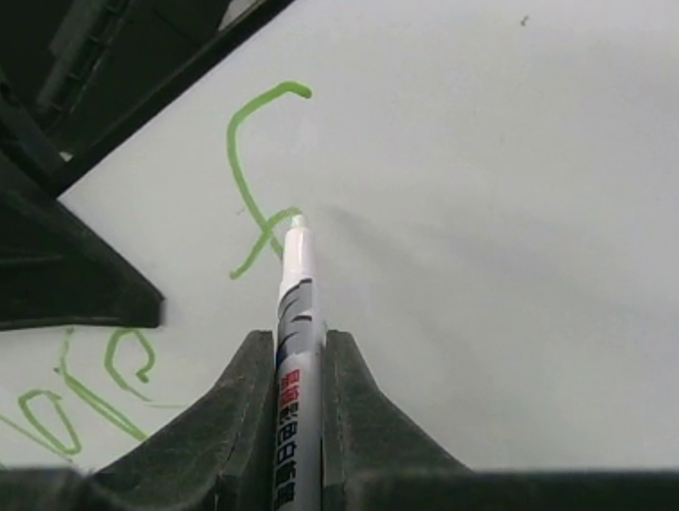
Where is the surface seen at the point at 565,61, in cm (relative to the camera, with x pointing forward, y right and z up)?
(20.2, 6.5, 5.6)

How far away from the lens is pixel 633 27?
0.197m

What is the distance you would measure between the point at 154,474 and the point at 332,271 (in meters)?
0.161

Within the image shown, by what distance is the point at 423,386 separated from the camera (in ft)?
0.855

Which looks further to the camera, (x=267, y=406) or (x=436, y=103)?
(x=436, y=103)

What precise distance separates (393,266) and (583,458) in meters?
0.123

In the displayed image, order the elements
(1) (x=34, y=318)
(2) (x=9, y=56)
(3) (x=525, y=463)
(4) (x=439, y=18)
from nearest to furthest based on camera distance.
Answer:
(4) (x=439, y=18), (1) (x=34, y=318), (3) (x=525, y=463), (2) (x=9, y=56)

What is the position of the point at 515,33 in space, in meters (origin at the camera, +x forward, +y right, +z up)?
(0.198, 0.049, 0.063)

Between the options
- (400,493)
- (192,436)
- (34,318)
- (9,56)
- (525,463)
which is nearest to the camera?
(400,493)

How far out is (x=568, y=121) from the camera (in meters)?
0.210

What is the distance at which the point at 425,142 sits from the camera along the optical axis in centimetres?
21.3

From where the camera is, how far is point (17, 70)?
0.474 m

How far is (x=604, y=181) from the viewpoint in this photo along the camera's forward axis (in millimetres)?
220

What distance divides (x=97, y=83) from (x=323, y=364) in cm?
44.0

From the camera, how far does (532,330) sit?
252mm

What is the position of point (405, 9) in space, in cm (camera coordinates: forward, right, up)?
(19.4, 1.8, 6.8)

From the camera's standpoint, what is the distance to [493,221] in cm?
22.7

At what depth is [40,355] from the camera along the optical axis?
0.247 meters

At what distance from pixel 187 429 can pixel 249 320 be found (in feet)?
0.490

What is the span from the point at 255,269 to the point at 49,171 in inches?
2.82

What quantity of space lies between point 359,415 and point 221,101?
13.3cm

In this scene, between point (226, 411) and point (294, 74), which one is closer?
point (226, 411)

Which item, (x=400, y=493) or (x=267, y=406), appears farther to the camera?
(x=267, y=406)
